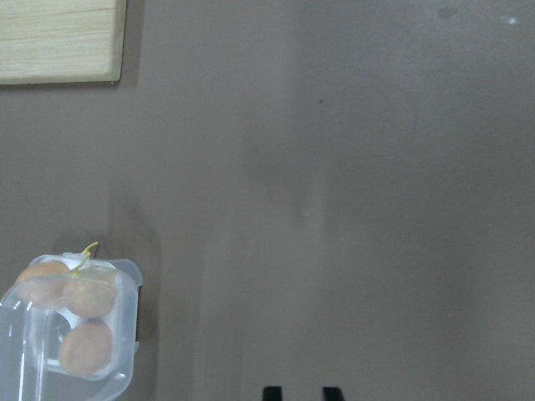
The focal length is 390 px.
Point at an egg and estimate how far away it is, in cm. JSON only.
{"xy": [84, 354], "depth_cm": 31.4}
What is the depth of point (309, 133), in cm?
31.7
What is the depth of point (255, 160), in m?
0.331
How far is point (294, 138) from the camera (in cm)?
32.1
